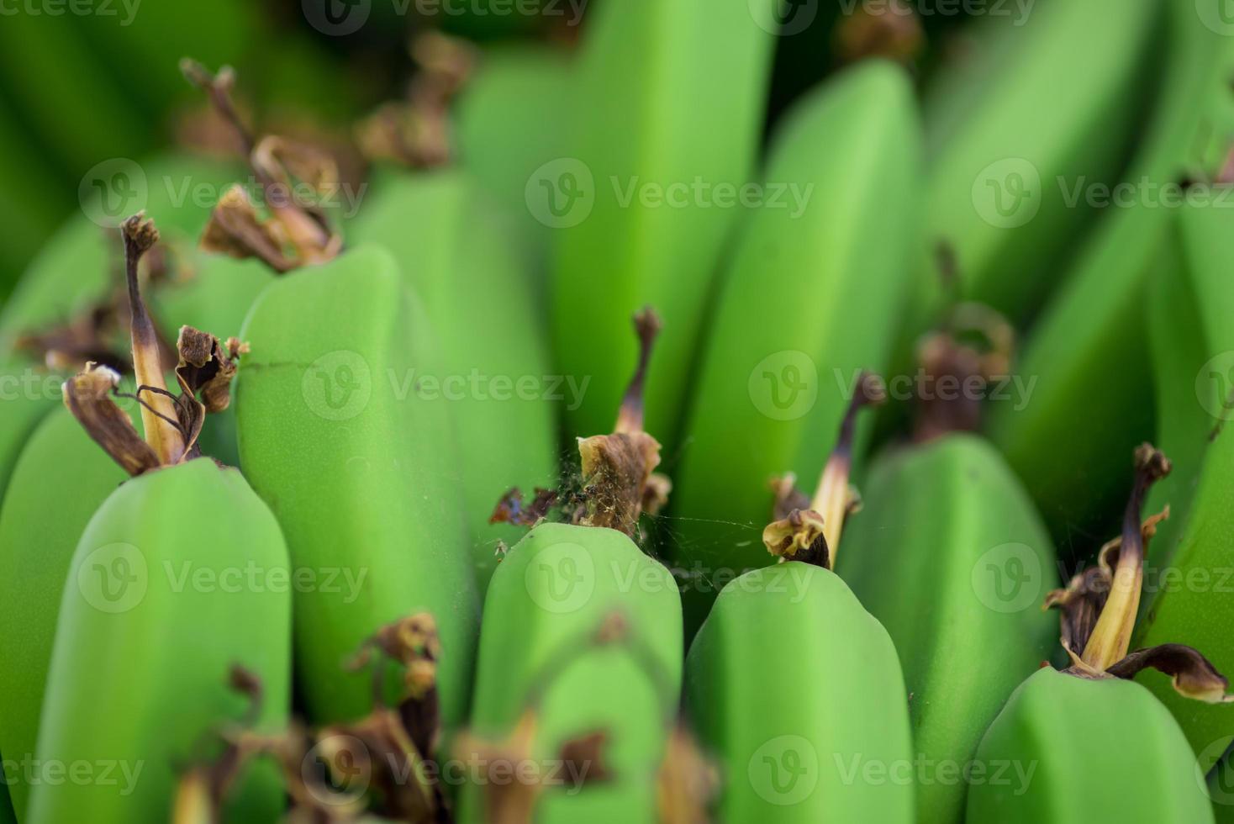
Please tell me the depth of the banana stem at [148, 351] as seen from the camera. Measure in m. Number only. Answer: 0.232
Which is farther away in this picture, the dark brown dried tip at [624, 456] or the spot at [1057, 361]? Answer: spot at [1057, 361]
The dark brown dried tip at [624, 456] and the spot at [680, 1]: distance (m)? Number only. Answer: 0.103
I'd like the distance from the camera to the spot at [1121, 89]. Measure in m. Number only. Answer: 0.332
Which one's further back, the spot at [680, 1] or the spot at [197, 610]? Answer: spot at [680, 1]
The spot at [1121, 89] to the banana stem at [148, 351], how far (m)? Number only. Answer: 0.216
